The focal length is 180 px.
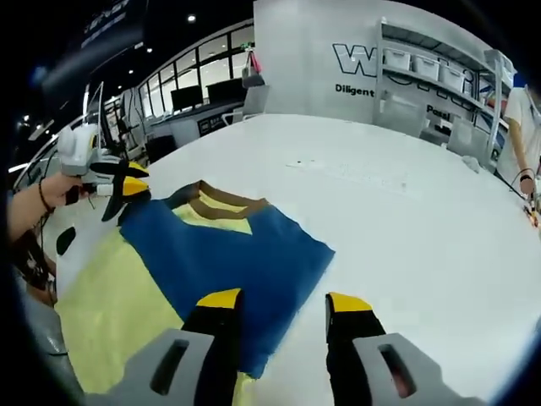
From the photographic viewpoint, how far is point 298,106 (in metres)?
2.213

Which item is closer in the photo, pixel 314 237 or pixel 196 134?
pixel 314 237

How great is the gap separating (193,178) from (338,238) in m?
0.310

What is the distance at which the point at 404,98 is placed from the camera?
151.8 centimetres

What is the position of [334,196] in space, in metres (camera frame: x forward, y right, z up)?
(0.270, 0.084, 0.024)

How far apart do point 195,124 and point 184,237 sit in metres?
2.002

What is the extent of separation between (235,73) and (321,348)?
155.40 inches

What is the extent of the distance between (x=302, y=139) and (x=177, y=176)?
0.357m

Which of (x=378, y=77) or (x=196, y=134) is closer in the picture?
(x=378, y=77)

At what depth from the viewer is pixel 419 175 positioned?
32.5 cm

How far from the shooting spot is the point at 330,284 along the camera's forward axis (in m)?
0.160

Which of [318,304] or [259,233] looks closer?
[318,304]

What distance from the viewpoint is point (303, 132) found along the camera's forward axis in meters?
0.564

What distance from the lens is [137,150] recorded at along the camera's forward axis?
2765 millimetres

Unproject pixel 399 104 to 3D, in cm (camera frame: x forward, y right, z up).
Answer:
(117.3, 111.4, 101.2)

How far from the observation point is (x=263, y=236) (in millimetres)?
204

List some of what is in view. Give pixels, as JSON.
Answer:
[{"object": "white wall", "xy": [321, 50]}]

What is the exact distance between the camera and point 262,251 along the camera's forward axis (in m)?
0.188
